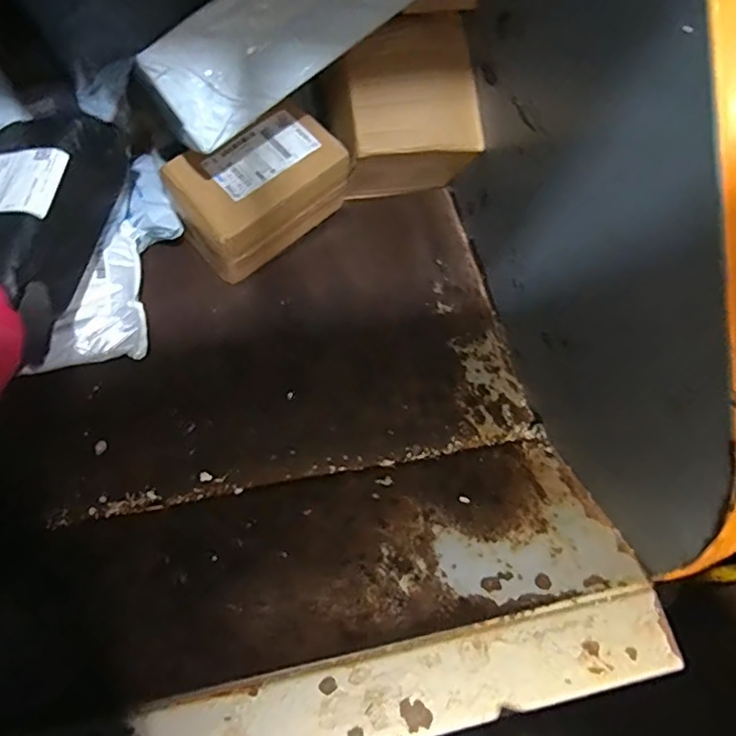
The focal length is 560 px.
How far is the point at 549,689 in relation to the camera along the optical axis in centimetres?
49.1

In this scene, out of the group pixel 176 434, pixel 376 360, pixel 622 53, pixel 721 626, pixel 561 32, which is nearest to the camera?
pixel 622 53

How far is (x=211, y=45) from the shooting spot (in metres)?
0.522

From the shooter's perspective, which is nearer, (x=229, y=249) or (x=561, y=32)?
(x=561, y=32)

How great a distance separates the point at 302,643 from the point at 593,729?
1466 millimetres

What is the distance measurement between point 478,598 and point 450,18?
62.9cm

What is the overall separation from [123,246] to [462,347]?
0.433m

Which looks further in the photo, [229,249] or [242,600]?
[229,249]

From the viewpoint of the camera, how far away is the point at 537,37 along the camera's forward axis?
22.21 inches

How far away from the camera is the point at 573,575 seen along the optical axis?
1.772ft

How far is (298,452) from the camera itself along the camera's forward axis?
2.077 ft

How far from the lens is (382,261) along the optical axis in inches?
29.68

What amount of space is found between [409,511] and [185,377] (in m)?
0.294

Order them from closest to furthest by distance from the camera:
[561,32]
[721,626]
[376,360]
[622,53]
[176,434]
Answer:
[622,53] → [561,32] → [176,434] → [376,360] → [721,626]

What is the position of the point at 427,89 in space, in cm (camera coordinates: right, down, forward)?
(7.1, -33.8, 67.0)

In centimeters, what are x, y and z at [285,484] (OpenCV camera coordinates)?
(-9.1, 12.6, 61.4)

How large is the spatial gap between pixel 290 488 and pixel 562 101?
48.4 centimetres

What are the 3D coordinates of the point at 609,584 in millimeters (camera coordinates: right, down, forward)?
(215, 193, 537)

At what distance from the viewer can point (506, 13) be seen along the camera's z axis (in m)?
0.587

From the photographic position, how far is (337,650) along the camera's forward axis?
47.7cm

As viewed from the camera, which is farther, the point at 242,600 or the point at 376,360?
the point at 376,360

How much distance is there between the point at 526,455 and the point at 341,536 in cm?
23.5

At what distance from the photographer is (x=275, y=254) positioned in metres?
0.712
